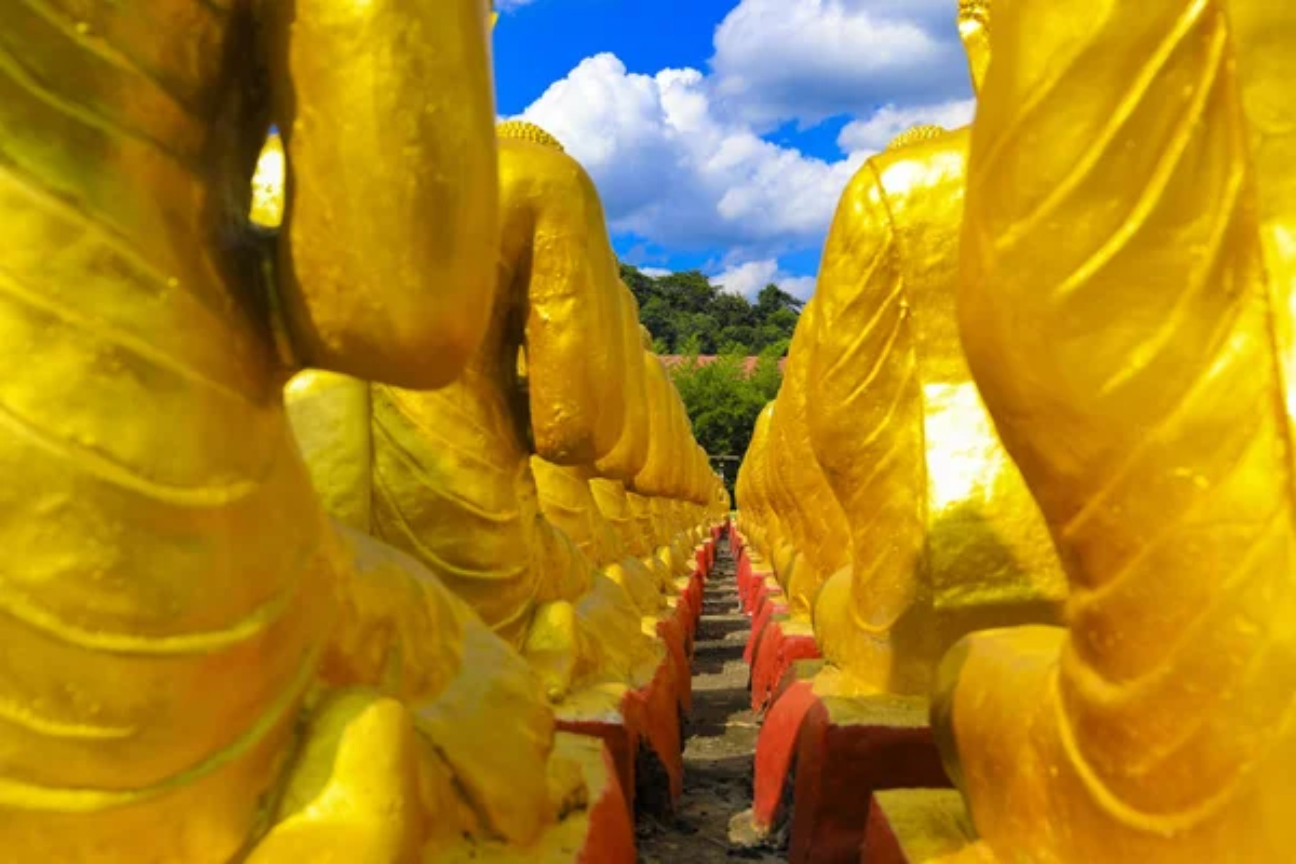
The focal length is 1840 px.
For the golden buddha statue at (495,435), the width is 2.8 ft.
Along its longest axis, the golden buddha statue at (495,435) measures 4.8 ft.
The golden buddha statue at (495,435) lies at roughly 15.4 ft from the camera.
